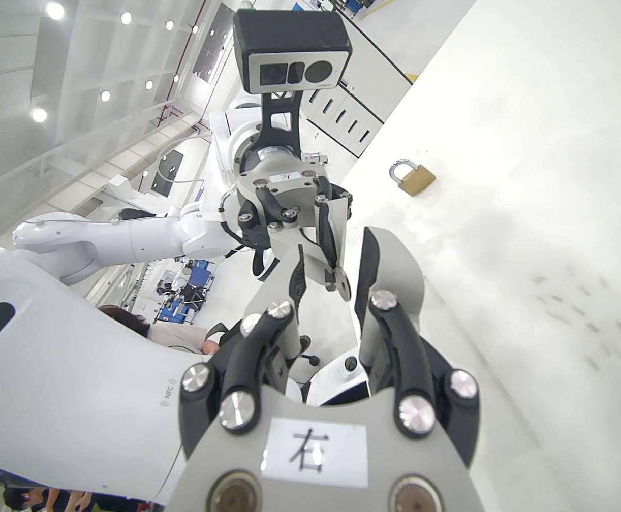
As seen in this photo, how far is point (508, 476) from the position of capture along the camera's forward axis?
0.512 ft

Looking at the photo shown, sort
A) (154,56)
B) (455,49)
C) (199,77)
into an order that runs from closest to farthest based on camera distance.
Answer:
1. (455,49)
2. (154,56)
3. (199,77)

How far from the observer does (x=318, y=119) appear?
2.035m

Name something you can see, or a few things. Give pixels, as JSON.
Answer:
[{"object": "key", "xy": [342, 286]}]

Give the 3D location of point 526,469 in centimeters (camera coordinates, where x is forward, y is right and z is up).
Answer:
(14.9, 14.7, -14.7)

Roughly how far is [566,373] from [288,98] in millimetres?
288

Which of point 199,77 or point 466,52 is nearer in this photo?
point 466,52

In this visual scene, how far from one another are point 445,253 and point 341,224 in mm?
178

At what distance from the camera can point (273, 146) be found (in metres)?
0.225

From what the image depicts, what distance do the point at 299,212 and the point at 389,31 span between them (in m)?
4.142

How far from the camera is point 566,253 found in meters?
0.172

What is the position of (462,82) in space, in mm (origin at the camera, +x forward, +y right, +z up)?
(358, 247, 281)

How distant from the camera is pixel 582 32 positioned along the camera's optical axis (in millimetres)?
207

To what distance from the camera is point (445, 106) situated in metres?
0.374

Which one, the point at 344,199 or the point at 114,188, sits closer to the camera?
the point at 344,199

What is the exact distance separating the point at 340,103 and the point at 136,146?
5.516 m

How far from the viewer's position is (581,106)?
0.634 ft

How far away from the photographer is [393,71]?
5.938 feet
